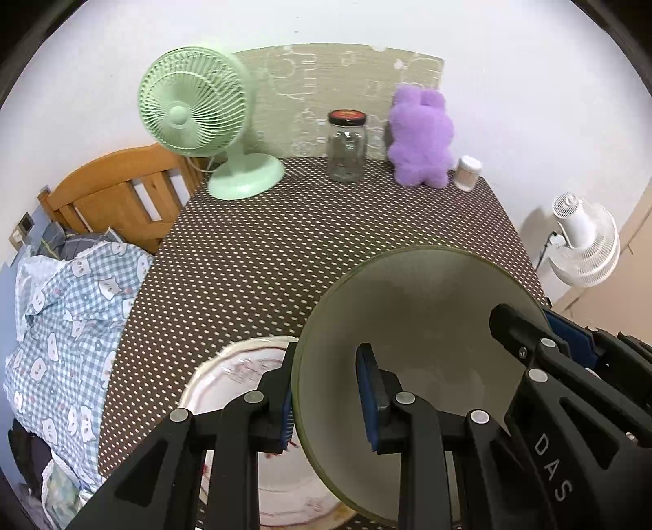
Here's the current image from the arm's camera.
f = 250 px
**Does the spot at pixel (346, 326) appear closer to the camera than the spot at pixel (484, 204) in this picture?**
Yes

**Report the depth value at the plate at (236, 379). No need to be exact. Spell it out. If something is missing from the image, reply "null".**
Nine inches

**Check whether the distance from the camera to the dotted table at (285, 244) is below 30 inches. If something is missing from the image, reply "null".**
Yes

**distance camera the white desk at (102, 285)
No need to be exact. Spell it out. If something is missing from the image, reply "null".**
null

